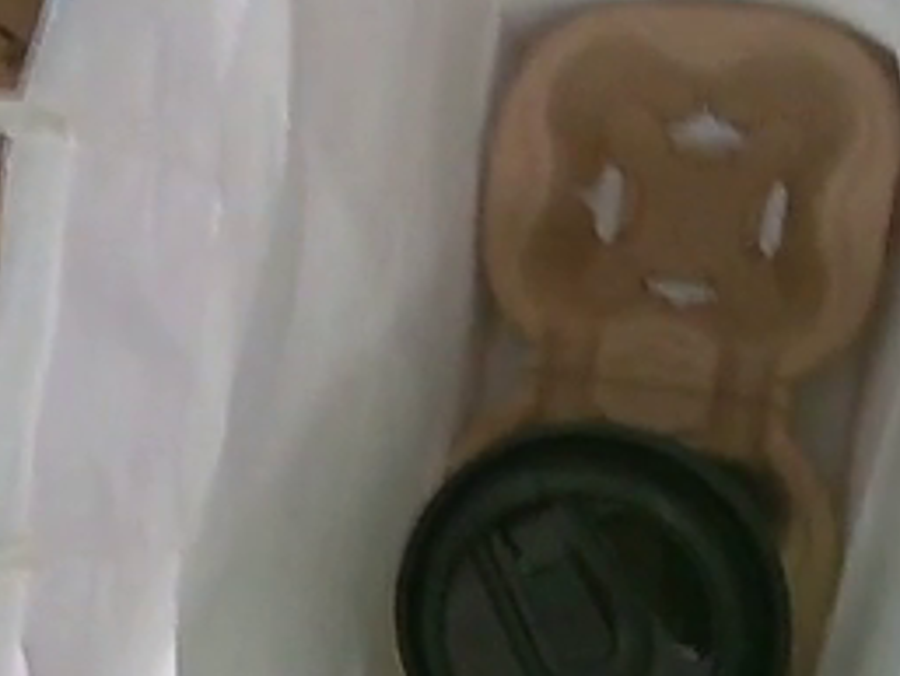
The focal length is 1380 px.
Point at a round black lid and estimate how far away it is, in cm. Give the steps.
Pixel: (597, 618)
Opposite edges: (397, 618), (793, 618)
Size in pixels = 793 - 397 = 396 px
Actual size: about 8.7 cm
Distance = focal length * actual size / size in pixels = 1380 * 8.7 / 396 = 30.3 cm
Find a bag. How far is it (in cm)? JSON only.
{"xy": [236, 40], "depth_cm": 24.3}
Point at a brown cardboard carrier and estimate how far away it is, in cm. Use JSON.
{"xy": [691, 201], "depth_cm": 40.6}
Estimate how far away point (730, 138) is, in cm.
39.7
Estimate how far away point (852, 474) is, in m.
0.382
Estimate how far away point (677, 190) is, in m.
0.406
